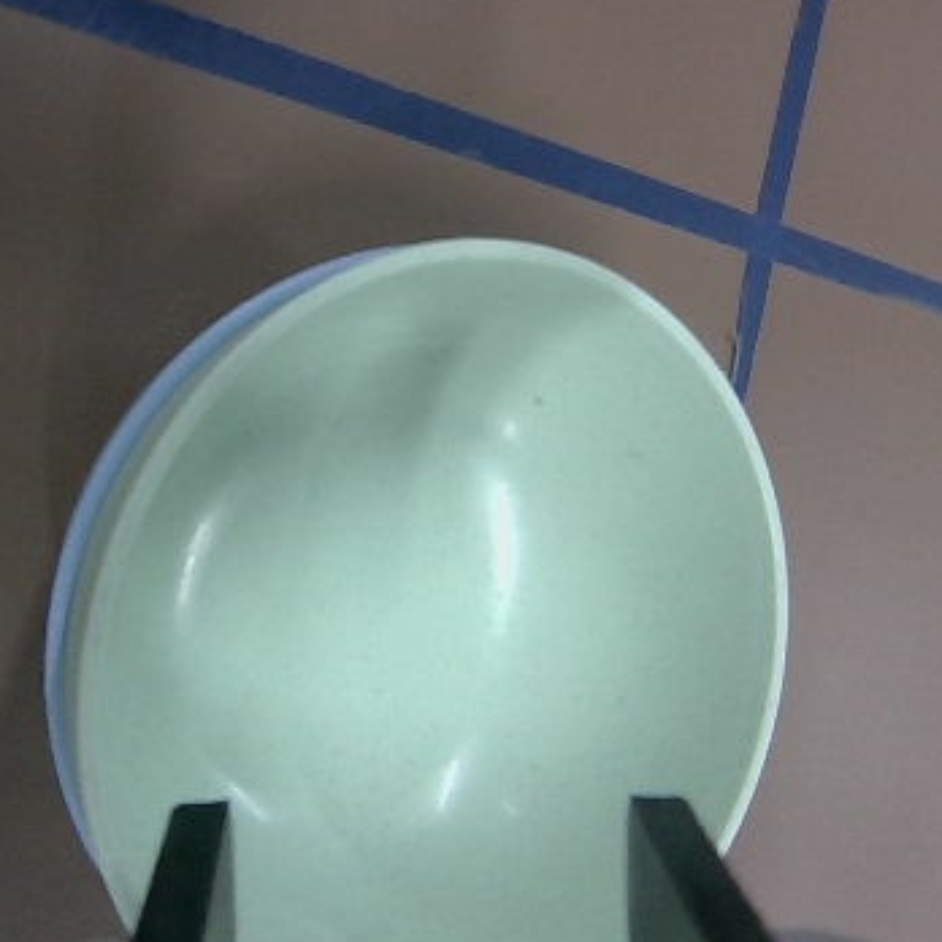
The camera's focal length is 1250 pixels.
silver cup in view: no
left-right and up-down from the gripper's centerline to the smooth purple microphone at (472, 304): not visible
the green bowl at (464, 607) lateral side relative to the gripper: right
